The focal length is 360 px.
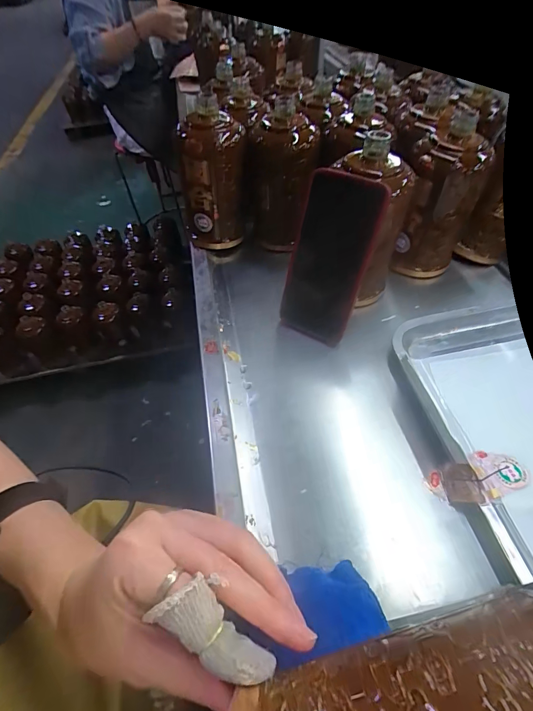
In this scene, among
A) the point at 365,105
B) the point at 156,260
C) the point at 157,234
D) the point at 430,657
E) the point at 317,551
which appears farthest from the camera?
the point at 157,234

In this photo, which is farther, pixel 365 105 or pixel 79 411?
pixel 79 411

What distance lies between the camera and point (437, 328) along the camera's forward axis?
0.41 m

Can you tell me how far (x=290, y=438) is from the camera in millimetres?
344

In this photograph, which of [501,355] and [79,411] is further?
[79,411]

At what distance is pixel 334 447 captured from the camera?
13.35 inches

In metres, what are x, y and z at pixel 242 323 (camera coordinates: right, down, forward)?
(-0.030, -0.039, 0.448)

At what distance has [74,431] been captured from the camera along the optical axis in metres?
1.15

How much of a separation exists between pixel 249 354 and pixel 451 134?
336mm

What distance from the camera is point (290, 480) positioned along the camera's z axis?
1.052 feet

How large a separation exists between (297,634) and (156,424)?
1.07 m

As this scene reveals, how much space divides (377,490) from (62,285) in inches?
47.61

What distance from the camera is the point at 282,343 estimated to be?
0.42 meters

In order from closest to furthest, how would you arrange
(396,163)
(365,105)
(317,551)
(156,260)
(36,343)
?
(317,551)
(396,163)
(365,105)
(36,343)
(156,260)

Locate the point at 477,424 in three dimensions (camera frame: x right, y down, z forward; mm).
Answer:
(218, 72, 376)

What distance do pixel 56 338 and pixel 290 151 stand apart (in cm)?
100.5

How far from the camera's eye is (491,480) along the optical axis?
312mm

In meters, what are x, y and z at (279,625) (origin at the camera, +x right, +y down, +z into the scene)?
(0.006, 0.128, 0.172)

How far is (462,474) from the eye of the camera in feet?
0.98

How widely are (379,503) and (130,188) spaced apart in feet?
6.95

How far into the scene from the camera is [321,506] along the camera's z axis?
0.30 metres

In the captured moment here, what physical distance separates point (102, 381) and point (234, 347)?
3.132 ft

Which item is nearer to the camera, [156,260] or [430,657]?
[430,657]
